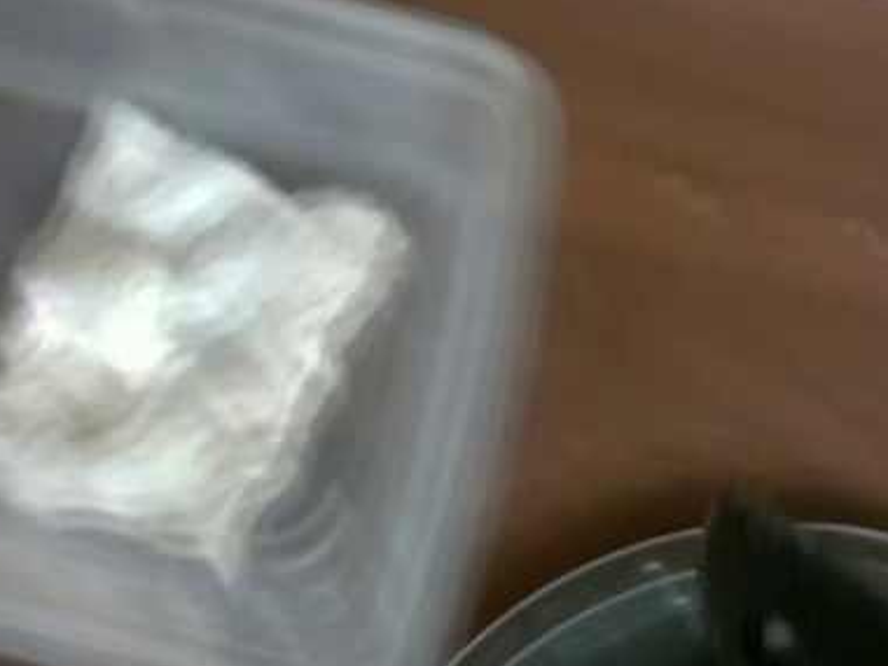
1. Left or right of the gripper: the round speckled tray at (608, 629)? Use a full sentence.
To center on the round speckled tray at (608, 629), the arm must translate right.
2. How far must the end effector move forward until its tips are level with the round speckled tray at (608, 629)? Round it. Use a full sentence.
Ignoring sideways offset, the round speckled tray at (608, 629) is ahead of the fingertips along the gripper's pointing direction by 5 in.
